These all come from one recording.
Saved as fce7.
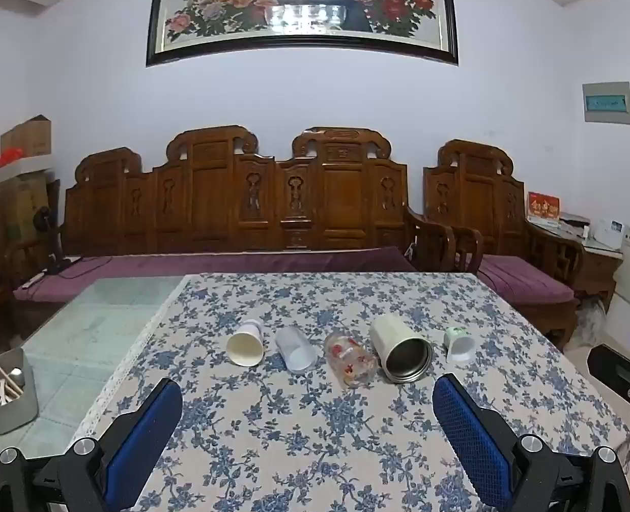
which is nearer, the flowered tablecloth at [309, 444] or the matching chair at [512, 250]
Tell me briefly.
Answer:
The flowered tablecloth is nearer.
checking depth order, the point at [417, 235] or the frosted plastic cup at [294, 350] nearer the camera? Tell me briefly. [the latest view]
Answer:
The frosted plastic cup at [294, 350] is closest.
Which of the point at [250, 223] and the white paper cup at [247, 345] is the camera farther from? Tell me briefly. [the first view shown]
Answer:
The point at [250, 223] is further away.
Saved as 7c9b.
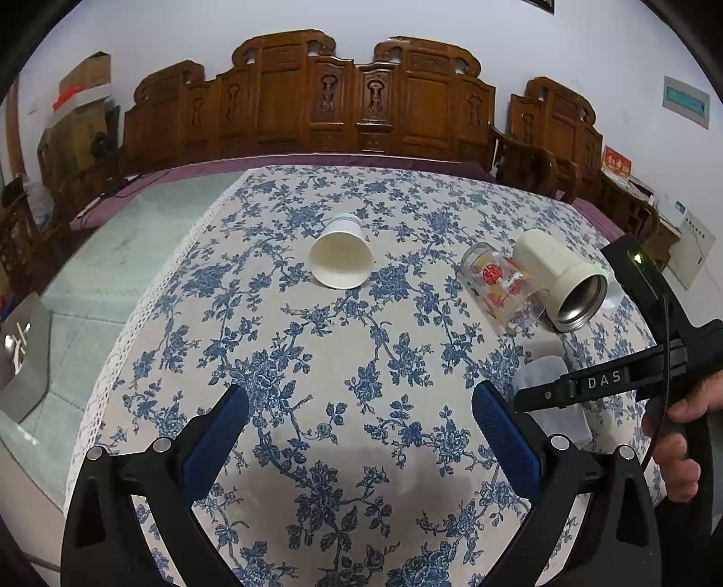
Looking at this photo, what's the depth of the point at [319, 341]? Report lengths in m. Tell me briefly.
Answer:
0.26 m from the camera.
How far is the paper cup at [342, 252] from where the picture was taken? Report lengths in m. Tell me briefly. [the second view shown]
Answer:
I'd estimate 0.29 m.
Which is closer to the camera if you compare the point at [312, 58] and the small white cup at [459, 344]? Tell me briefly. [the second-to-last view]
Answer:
Looks like the small white cup at [459, 344].
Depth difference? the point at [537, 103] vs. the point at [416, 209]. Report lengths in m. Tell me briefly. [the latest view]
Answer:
It's 0.46 m farther away.
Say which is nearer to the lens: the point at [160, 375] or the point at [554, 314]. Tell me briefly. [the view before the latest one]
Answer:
The point at [160, 375] is closer.
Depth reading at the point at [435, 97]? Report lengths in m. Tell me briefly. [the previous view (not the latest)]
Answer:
It's 1.54 m away.
